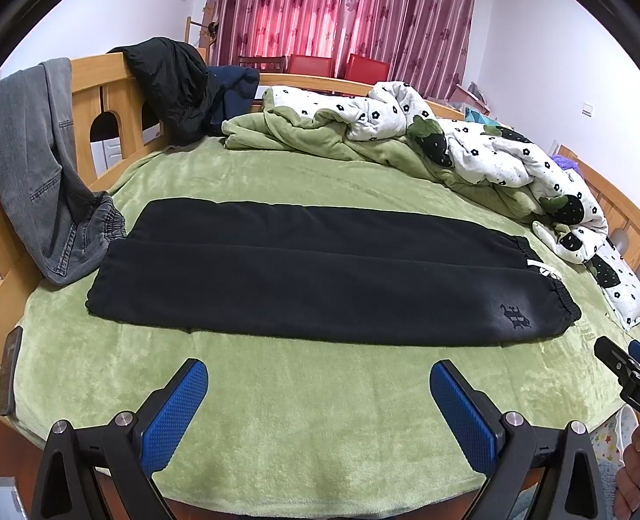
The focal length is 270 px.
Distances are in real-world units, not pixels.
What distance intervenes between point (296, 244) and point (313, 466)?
0.331m

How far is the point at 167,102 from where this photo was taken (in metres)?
0.613

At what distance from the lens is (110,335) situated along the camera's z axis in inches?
10.10

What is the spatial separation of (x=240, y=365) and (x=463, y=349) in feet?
0.977

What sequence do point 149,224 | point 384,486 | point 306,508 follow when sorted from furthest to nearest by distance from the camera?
point 149,224
point 384,486
point 306,508

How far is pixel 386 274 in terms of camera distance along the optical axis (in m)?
0.373

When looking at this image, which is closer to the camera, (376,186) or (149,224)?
(149,224)

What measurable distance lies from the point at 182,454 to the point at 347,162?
32.54 inches

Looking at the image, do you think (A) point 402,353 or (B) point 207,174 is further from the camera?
(B) point 207,174

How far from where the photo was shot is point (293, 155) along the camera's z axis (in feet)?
2.633

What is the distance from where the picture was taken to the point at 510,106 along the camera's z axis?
1.510 m

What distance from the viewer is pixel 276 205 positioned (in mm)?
527

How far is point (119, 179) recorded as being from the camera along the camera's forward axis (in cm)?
55.3

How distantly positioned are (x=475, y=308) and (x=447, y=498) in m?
0.277

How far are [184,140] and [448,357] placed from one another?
0.983m

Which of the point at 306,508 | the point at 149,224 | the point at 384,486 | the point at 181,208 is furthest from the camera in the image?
the point at 181,208

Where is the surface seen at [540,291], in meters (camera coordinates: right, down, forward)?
(0.463, 0.052, 0.418)

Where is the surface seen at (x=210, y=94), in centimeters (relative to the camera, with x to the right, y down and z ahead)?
(-37.5, -58.5, 74.6)

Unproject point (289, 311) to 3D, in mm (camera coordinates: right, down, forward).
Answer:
(-37, 62, 321)

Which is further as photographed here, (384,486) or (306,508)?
(384,486)

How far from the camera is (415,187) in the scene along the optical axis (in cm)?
75.5

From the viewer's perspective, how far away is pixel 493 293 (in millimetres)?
386

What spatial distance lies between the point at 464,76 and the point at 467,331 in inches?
109.76
